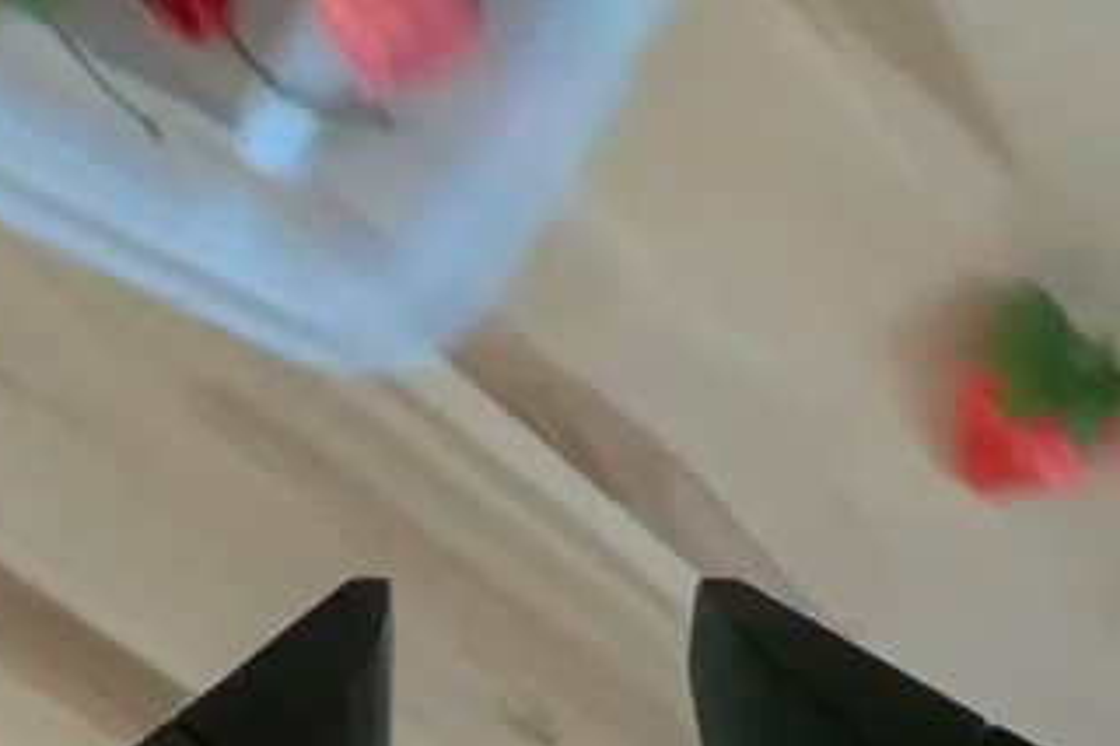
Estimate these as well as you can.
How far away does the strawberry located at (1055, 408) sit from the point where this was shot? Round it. It's 24 centimetres away.
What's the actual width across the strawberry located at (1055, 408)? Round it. Maybe 3 centimetres.
